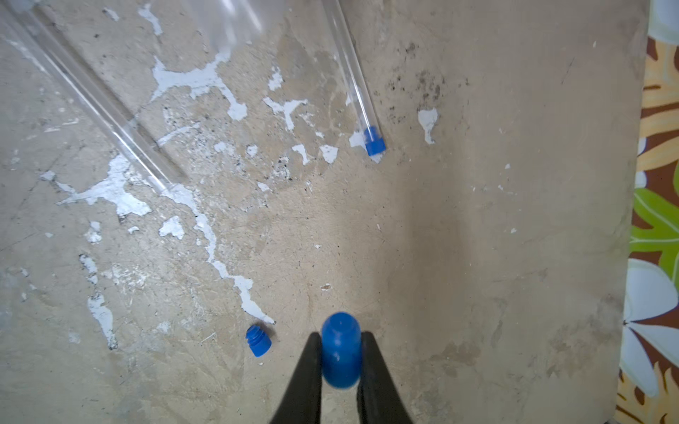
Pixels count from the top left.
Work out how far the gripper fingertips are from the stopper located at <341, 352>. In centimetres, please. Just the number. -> 1.7
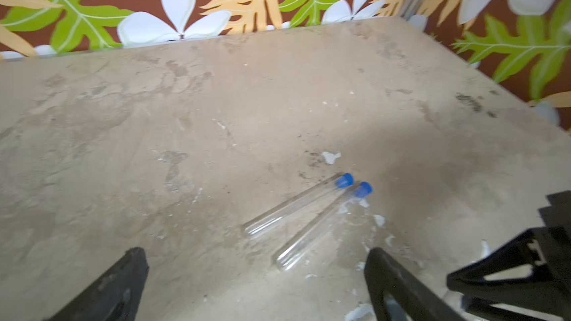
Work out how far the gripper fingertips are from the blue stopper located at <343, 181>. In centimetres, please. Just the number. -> 23.6
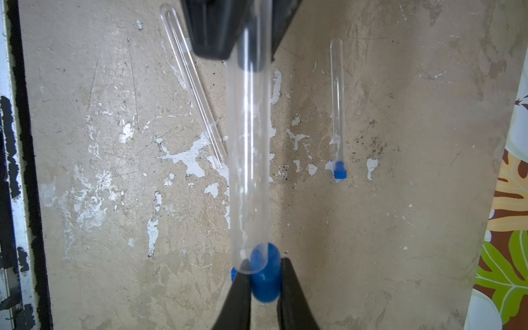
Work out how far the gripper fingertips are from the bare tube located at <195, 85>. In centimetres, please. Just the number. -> 17.3
